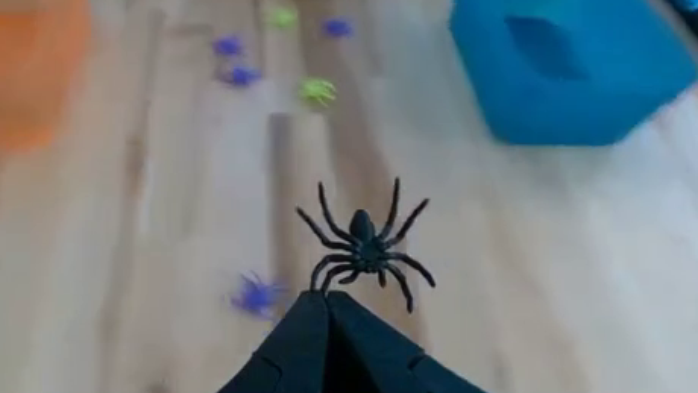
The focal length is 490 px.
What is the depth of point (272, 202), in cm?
33.5
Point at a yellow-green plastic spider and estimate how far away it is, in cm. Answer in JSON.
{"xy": [319, 90], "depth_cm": 40.0}
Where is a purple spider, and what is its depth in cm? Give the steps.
Location: (258, 298)
Opposite edges: (239, 287), (276, 303)
Size in the image = sqrt((276 - 239)^2 + (303 - 287)^2) = 40 px
Real size: about 2.4 cm
Depth = focal length * real size / size in the image = 490 * 2.4 / 40 = 29.4 cm
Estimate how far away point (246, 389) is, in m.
0.06
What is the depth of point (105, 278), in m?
0.30
